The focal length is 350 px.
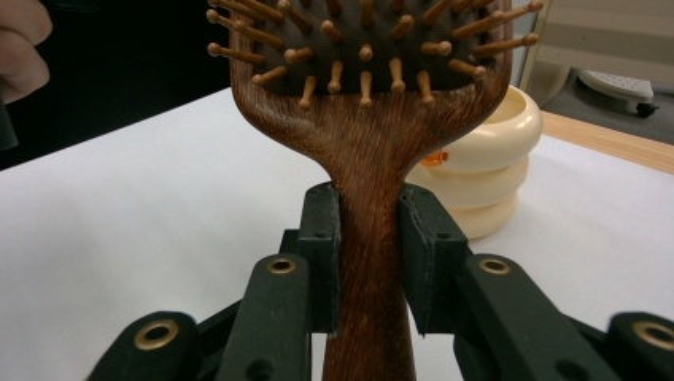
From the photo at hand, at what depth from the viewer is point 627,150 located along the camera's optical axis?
0.38m

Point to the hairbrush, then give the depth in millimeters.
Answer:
[369,143], 80 millimeters

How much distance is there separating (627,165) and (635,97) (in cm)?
161.6

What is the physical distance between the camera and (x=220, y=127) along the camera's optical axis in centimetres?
44.7

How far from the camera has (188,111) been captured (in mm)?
493

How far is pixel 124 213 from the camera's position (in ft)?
1.07

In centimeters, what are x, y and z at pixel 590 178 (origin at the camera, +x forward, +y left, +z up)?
(31.8, -23.5, 1.1)

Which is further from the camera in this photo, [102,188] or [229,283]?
[102,188]

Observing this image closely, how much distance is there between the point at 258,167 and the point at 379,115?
0.31 meters

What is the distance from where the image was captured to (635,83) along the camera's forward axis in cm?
153.0

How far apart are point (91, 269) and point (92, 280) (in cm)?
1.4

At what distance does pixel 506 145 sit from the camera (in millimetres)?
215

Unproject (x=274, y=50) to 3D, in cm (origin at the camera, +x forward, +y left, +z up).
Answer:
(8.2, 1.5, 3.3)

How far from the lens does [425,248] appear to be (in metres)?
0.07

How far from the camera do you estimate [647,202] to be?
28.8 cm

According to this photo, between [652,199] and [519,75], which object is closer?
[652,199]

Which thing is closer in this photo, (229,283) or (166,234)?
(229,283)

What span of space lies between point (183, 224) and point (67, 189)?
0.528 ft
